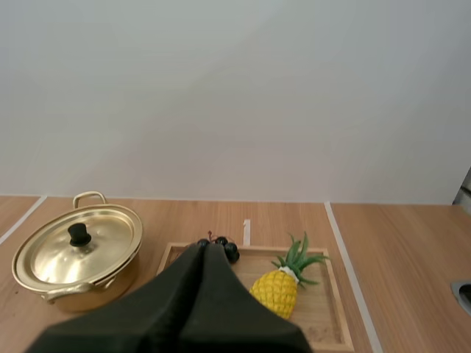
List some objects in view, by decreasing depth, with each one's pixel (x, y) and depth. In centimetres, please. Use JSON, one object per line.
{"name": "wooden tray", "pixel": [319, 310], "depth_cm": 38.3}
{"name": "gold metal pot", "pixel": [85, 258], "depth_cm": 38.0}
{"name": "yellow toy pineapple", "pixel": [276, 290], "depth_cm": 34.4}

